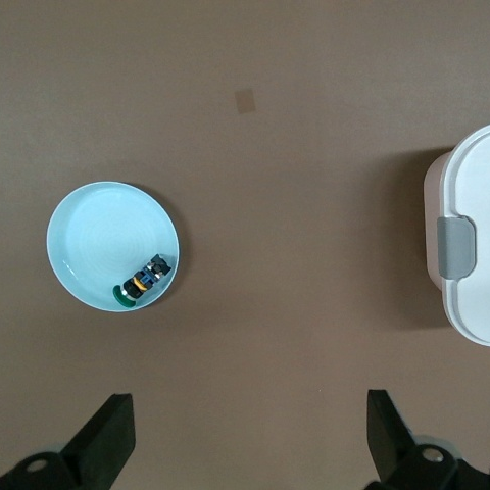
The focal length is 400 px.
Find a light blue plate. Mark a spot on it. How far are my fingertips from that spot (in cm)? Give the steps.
Where the fingertips would meet: pixel (252, 399), depth ~ 16.4 cm
Light blue plate: pixel (107, 227), depth ~ 56.0 cm
Ahead = object depth - fingertip depth = 56.0 - 16.4 = 39.6 cm
Right of the fingertips ~ -23.1 cm
Down from the fingertips ~ -9.4 cm
Distance = sqrt(ahead**2 + right**2 + down**2) = sqrt(39.6**2 + (-23.1)**2 + (-9.4)**2) = 46.8 cm
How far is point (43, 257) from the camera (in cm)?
57.3
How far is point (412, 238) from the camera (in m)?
0.56
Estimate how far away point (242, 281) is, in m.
0.57
